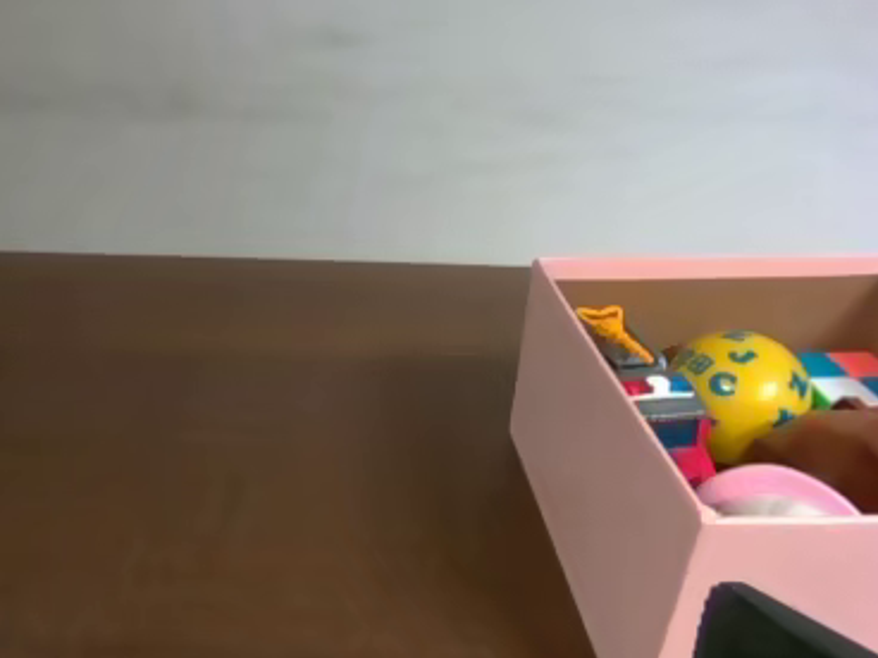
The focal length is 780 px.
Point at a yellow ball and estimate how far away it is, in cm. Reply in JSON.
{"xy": [750, 380], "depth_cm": 35.1}
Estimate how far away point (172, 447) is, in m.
0.415
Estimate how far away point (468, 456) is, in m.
0.409
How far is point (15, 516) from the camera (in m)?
0.368
